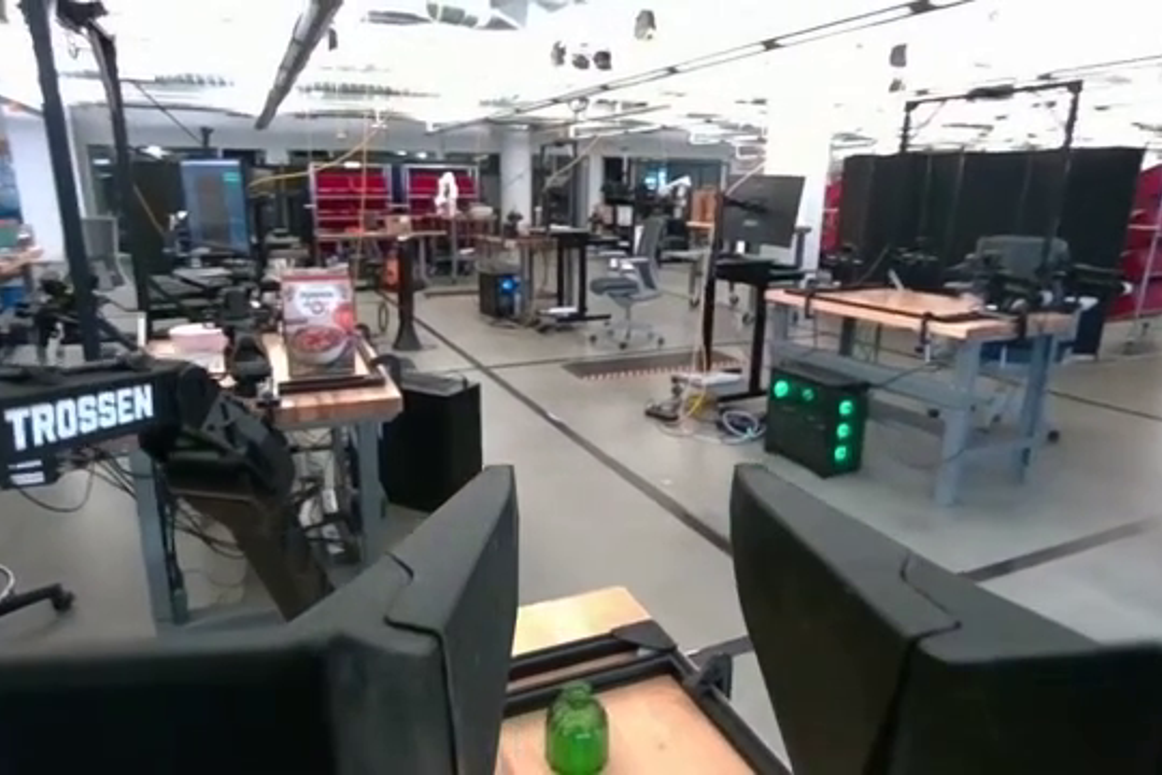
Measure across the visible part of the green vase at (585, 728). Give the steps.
Actual size: about 6.0 cm
Edges: (547, 728), (607, 728)
Apparent size = 607 - 547 = 60 px
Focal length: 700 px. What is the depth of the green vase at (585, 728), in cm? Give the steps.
Depth = focal length * actual size / apparent size = 700 * 6.0 / 60 = 70.0 cm
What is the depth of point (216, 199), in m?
3.252
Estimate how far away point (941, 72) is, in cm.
491.5
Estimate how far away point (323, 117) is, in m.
5.497
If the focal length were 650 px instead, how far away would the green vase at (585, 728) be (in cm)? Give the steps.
Depth = focal length * actual size / apparent size = 650 * 6.0 / 60 = 65.0 cm
